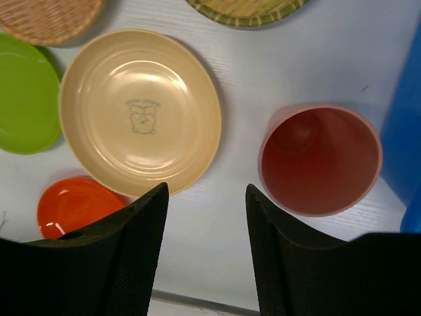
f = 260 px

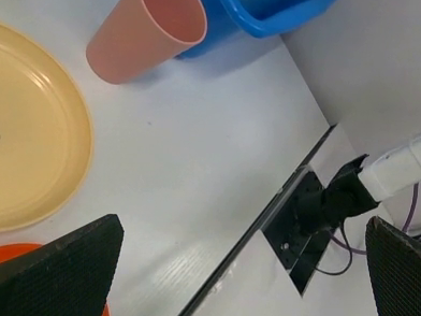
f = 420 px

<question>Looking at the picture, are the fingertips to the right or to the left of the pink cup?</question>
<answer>right</answer>
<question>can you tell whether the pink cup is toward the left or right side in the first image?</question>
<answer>right</answer>
